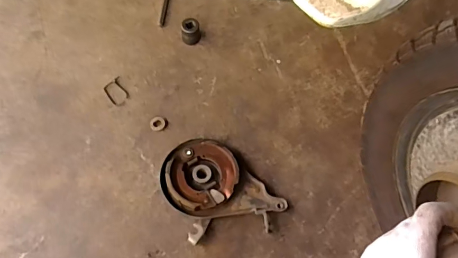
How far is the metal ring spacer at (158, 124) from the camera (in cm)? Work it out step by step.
Endpoints: (149, 123), (166, 123)
Actual span ≈ 2.7 cm
Span in the image = 166 − 149 = 17 px
Focal length ≈ 400 px
Depth = focal length × actual span ÷ span in the image = 400 × 2.7 ÷ 17 = 63.5 cm
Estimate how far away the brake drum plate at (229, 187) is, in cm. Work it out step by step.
Endpoints: (173, 148), (268, 232)
Actual span ≈ 18.6 cm
Span in the image = √((268 − 173)² + (232 − 148)²) = 127 px
Depth = focal length × actual span ÷ span in the image = 400 × 18.6 ÷ 127 = 58.6 cm
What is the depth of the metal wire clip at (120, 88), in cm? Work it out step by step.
Endpoints: (110, 81), (123, 104)
Actual span ≈ 4.4 cm
Span in the image = √((123 − 110)² + (104 − 81)²) = 26 px
Depth = focal length × actual span ÷ span in the image = 400 × 4.4 ÷ 26 = 67.7 cm
